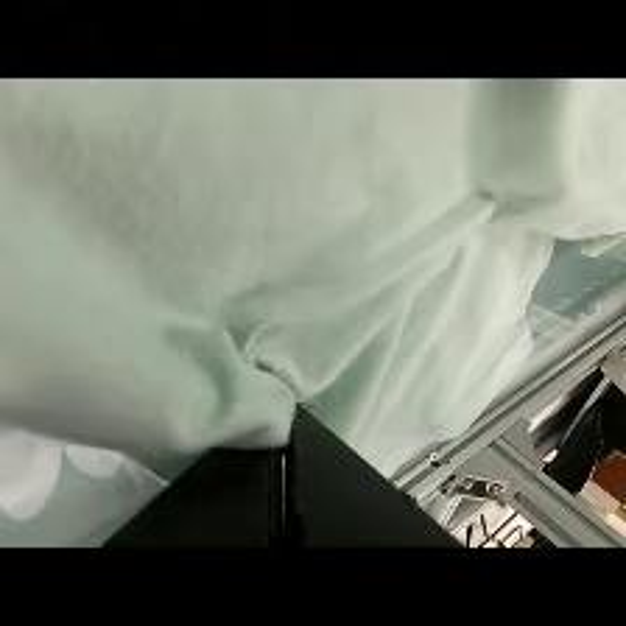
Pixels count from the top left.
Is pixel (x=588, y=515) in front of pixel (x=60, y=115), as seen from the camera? Nope.
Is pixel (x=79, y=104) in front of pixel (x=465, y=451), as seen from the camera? Yep.
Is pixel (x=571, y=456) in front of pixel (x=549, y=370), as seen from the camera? Nope.
